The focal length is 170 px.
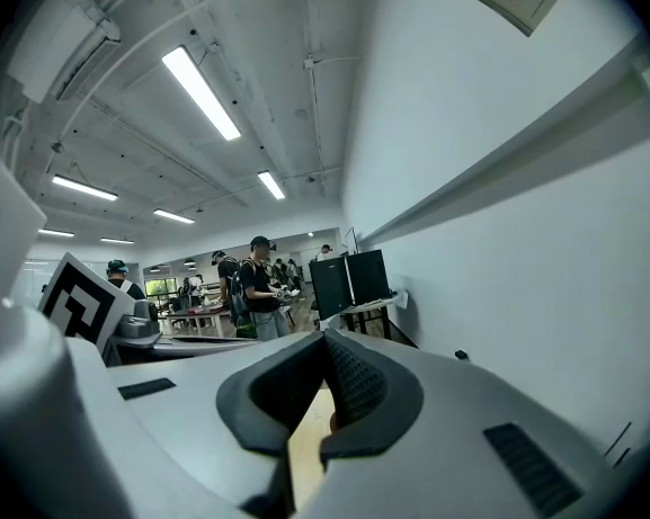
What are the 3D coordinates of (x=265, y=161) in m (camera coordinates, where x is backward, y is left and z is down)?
(-3.008, 1.216, -1.958)

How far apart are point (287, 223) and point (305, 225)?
1.684 feet

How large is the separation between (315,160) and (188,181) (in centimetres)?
287.9

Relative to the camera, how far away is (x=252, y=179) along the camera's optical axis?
3.596 metres

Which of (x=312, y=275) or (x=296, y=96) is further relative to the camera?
(x=296, y=96)

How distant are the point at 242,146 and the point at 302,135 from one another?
106.7cm

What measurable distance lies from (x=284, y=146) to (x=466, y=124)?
297.2 cm

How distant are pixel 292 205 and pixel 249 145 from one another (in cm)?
227.4

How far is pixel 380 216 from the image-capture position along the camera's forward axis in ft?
5.733

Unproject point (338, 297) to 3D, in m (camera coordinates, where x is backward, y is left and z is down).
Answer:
(-1.450, -0.115, 0.330)

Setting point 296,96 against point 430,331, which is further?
point 296,96

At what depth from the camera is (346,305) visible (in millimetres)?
1509

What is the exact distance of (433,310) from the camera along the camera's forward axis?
50.47 inches

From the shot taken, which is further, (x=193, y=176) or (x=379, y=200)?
(x=193, y=176)

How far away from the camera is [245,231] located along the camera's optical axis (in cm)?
460.2

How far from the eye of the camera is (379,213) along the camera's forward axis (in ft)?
5.805

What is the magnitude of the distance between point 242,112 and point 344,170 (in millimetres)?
2188

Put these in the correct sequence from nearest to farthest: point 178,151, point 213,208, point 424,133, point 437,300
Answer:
1. point 424,133
2. point 437,300
3. point 178,151
4. point 213,208

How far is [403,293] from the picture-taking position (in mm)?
1600

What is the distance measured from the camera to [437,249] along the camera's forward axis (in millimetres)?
1100

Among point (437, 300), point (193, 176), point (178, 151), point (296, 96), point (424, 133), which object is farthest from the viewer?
point (193, 176)

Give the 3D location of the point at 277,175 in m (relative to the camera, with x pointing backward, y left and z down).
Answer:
(-3.570, 1.101, -1.934)

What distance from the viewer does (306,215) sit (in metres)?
4.656
